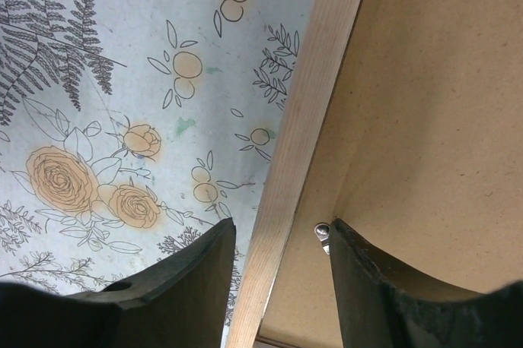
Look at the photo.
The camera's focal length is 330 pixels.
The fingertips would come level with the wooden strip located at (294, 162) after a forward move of 1 centimetre.
